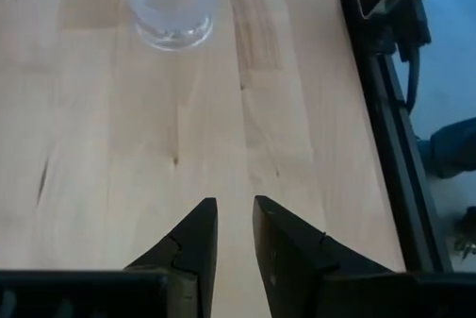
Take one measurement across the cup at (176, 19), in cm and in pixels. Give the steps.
Actual size ≈ 6.3 cm
Opposite edges: (136, 19), (212, 19)
Size in pixels = 212 - 136 = 76 px
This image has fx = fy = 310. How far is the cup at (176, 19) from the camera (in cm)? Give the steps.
Depth = focal length · actual size / size in pixels = 310 · 6.3 / 76 = 25.7 cm
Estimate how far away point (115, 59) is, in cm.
23.4
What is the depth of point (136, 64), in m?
0.23
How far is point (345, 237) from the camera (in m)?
0.20
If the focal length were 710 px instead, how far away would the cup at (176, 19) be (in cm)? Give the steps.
Depth = focal length · actual size / size in pixels = 710 · 6.3 / 76 = 58.9 cm
